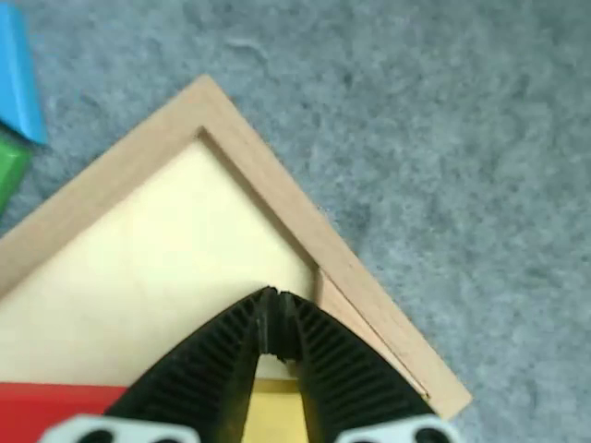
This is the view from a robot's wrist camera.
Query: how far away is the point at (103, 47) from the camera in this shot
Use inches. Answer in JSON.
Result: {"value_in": 4.4}
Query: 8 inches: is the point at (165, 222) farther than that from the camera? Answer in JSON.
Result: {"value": false}
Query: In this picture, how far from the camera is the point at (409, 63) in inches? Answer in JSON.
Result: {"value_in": 4.8}
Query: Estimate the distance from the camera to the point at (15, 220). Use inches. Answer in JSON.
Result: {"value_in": 4.5}
